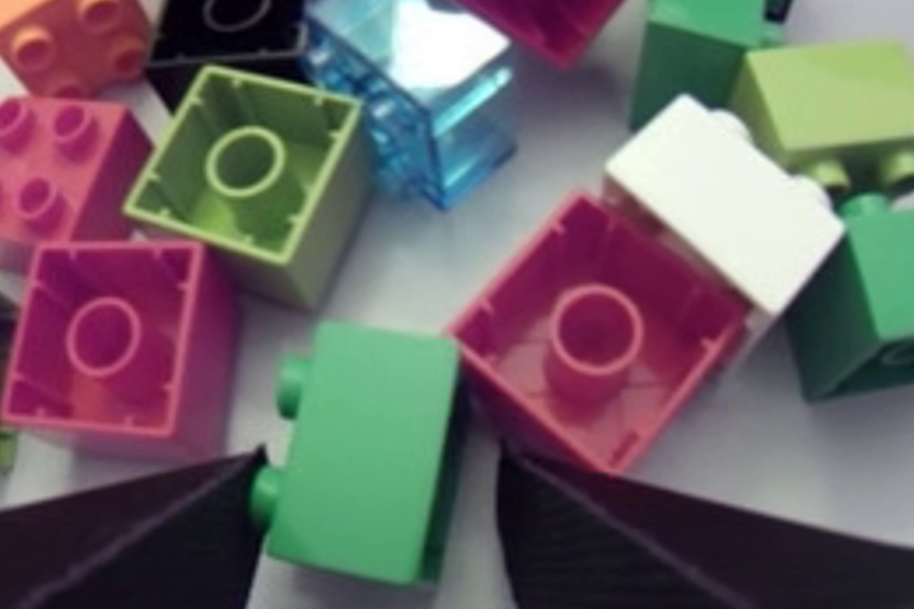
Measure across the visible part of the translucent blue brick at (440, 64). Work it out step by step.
Physical size ≈ 2.5 cm
Edge pixels: (364, 113), (494, 30)
Apparent size = √((494 − 364)² + (113 − 30)²) = 154 px
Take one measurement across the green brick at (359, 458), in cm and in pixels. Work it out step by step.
Physical size ≈ 3.1 cm
Edge pixels: (340, 570), (381, 329)
Apparent size = √((381 − 340)² + (570 − 329)²) = 244 px
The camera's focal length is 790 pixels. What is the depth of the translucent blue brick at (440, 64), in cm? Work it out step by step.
Distance = focal length × physical size / apparent size = 790 × 2.5 / 154 = 12.8 cm
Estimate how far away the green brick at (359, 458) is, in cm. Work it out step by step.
Distance = focal length × physical size / apparent size = 790 × 3.1 / 244 = 10.0 cm
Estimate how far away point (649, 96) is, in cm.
13.2
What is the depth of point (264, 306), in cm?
14.0
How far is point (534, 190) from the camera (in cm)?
14.3
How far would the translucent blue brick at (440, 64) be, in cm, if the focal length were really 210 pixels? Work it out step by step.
Distance = focal length × physical size / apparent size = 210 × 2.5 / 154 = 3.4 cm
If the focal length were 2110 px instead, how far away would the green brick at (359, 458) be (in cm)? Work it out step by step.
Distance = focal length × physical size / apparent size = 2110 × 3.1 / 244 = 26.8 cm
